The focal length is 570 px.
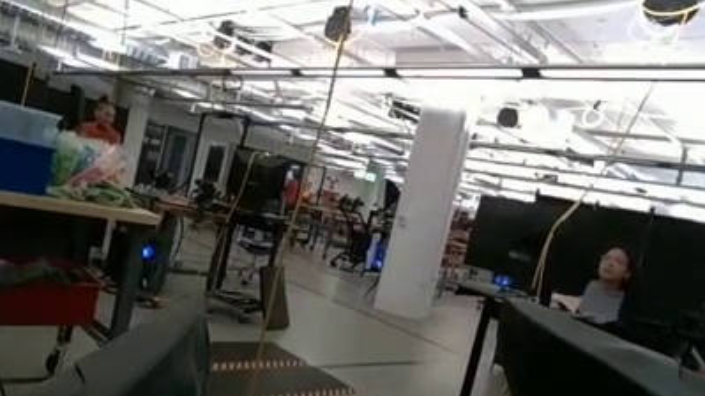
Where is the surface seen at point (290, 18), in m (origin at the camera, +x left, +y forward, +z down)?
(0.638, 5.794, -1.815)

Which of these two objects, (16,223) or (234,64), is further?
(234,64)

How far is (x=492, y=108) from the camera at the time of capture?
6037 mm

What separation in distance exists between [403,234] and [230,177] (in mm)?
1931

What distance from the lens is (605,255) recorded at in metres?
3.372

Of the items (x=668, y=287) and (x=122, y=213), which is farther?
(x=668, y=287)

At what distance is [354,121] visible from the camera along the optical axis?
6303 mm

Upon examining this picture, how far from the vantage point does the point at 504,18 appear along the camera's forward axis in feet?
15.604

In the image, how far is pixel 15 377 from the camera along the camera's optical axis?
114.68 inches

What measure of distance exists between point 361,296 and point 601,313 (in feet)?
12.034

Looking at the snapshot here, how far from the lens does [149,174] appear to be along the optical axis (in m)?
5.832

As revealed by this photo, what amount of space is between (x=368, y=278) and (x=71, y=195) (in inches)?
171.71

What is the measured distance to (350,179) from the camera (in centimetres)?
663.2

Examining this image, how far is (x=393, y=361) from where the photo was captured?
532.1 centimetres

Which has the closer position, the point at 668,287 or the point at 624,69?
the point at 668,287

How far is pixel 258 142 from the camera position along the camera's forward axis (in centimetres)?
613.4

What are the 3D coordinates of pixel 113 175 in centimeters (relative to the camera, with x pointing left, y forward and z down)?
(133.2, 306.8, -12.4)

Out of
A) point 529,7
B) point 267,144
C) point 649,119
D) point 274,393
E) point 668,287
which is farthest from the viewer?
point 267,144

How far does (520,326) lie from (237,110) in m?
6.214

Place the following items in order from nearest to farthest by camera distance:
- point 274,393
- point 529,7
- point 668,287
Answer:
point 668,287, point 274,393, point 529,7

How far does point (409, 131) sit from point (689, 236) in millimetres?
3320

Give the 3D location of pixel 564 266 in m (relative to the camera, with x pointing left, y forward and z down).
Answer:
(-1.219, 3.374, 0.397)

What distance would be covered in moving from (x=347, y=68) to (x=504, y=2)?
1773 mm
